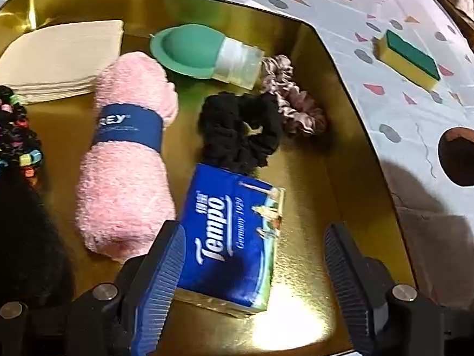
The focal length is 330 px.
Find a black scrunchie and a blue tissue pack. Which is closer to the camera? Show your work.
Black scrunchie: pixel (241, 128), depth ≈ 22.1 cm
Blue tissue pack: pixel (232, 213), depth ≈ 16.7 cm
Comparison: 16.7 < 22.1
Closer: blue tissue pack
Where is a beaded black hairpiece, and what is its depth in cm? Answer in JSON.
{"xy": [7, 252], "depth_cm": 11.7}
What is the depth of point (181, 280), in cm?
13.8
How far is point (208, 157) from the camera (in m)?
0.206
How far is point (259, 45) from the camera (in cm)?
31.5
